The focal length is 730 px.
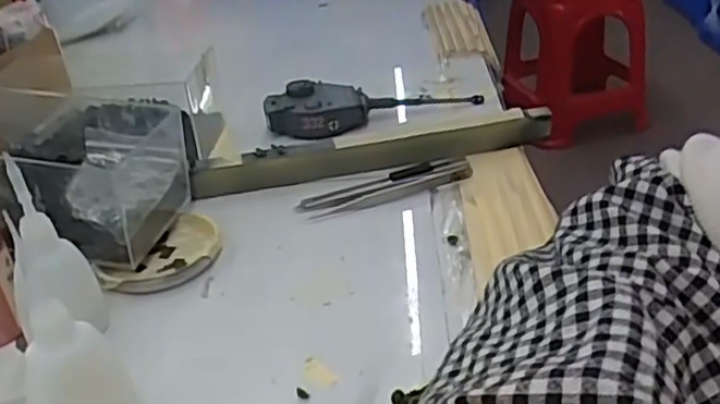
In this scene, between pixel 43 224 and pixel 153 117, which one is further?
pixel 153 117

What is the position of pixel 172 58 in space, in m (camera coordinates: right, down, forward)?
(-0.258, -0.198, 1.011)

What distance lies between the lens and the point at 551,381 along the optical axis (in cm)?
20.7

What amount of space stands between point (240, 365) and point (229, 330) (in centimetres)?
3.2

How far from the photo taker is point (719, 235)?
32.1 centimetres

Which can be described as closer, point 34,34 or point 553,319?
point 553,319

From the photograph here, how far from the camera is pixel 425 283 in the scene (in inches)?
17.03

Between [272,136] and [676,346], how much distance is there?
0.434m

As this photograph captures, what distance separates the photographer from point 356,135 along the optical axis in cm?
62.2

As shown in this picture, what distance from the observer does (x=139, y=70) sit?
3.360 ft

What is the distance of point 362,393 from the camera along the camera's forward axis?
36.1cm

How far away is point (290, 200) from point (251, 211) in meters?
0.030

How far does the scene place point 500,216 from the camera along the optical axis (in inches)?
18.58

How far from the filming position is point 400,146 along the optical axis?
0.550 metres

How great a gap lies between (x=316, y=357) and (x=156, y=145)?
0.673ft

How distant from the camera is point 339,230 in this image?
19.42 inches

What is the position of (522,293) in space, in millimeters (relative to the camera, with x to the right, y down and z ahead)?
(64, 36, 286)

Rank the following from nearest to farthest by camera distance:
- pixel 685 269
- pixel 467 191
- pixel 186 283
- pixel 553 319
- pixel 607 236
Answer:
1. pixel 553 319
2. pixel 685 269
3. pixel 607 236
4. pixel 186 283
5. pixel 467 191

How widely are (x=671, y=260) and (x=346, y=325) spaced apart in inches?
7.00

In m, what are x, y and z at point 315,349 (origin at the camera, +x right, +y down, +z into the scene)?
(-0.024, 0.079, 0.390)

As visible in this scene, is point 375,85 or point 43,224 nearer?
point 43,224

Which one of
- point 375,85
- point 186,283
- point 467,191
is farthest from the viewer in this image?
point 375,85

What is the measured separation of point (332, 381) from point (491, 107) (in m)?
0.362
